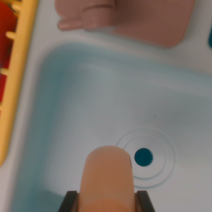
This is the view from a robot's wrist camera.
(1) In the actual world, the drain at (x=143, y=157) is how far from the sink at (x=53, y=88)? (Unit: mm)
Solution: About 107 millimeters.
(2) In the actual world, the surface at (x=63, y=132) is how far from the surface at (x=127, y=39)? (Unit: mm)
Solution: About 117 millimeters.
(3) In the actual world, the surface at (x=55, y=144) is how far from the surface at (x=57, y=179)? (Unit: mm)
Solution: About 36 millimeters.
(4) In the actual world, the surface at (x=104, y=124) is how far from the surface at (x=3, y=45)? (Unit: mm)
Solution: About 112 millimeters.
